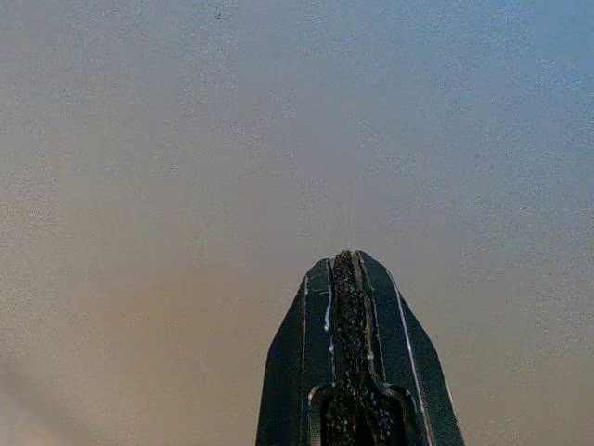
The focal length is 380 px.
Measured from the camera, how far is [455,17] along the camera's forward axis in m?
0.20

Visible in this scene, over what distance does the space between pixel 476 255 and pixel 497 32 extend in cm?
15.8

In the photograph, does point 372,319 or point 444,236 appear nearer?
point 372,319

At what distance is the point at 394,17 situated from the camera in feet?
0.66

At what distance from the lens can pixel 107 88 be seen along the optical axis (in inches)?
9.40

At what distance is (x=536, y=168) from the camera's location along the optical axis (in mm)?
246

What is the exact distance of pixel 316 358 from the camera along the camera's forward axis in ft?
0.23

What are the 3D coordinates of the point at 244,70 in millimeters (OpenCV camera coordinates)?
(-34, -91, 225)

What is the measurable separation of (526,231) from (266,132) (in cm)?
20.2

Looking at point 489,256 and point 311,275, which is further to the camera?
point 489,256

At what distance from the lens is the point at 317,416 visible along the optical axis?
63 mm

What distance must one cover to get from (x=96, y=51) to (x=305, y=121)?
0.13m

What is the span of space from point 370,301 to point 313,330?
1.3cm

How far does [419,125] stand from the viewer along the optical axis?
23.5cm

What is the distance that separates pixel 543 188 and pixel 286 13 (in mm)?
201

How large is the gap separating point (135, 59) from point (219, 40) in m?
0.06

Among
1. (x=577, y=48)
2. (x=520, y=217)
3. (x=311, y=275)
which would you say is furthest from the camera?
(x=520, y=217)

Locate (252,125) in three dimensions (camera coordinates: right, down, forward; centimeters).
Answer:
(-3.1, -6.2, 24.6)

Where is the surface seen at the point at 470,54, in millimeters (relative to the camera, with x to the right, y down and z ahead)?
(94, -93, 209)

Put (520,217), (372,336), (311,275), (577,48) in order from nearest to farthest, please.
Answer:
1. (372,336)
2. (311,275)
3. (577,48)
4. (520,217)

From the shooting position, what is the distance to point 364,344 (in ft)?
0.23

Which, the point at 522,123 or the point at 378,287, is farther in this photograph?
the point at 522,123

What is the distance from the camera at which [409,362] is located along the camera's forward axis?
0.225ft
